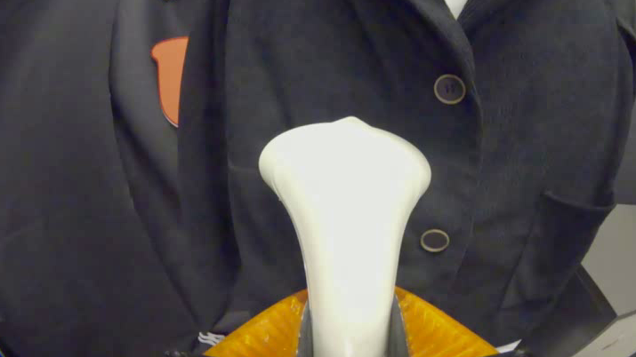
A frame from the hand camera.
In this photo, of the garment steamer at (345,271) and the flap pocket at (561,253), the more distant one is the flap pocket.
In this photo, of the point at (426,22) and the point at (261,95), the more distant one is the point at (261,95).
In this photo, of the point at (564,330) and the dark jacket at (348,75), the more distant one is the point at (564,330).
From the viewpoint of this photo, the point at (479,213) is 186 mm away.
